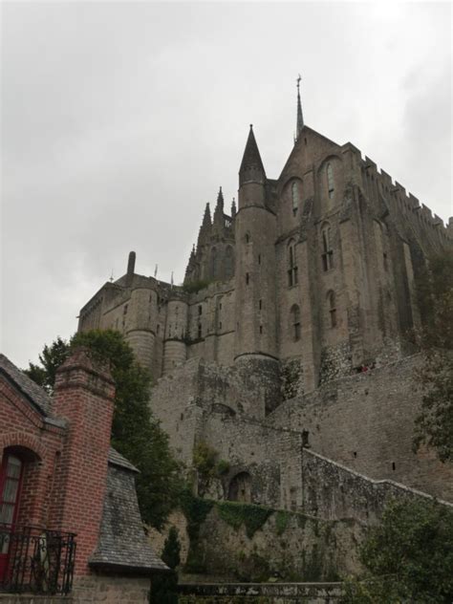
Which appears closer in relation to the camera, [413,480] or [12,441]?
[12,441]

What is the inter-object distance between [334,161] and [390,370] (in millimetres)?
25290

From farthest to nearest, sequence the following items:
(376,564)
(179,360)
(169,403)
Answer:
1. (179,360)
2. (169,403)
3. (376,564)

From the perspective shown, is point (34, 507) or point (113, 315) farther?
point (113, 315)

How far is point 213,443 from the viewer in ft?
113

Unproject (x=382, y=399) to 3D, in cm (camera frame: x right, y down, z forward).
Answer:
(807, 506, 3027)

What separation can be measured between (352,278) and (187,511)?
23020 millimetres

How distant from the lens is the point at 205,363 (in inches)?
1535

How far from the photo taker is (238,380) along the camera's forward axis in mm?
41406

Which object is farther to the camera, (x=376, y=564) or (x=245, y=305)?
(x=245, y=305)

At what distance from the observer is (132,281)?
73.5 metres

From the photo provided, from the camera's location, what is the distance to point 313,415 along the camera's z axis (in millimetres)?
33750

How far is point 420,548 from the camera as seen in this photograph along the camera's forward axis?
13617 mm

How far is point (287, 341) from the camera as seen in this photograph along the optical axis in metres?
47.7

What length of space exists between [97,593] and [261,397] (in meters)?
32.0

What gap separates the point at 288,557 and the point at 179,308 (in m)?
44.8

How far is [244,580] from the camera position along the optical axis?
2362 centimetres

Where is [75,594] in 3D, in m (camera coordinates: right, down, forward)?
(-2.82, 5.45, 10.91)

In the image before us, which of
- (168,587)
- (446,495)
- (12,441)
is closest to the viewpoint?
(12,441)

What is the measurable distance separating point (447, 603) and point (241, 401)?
1086 inches

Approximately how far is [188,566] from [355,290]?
2449 centimetres

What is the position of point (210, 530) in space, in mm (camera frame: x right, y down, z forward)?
(-717, 10405, 26656)

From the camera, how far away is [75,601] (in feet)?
35.6
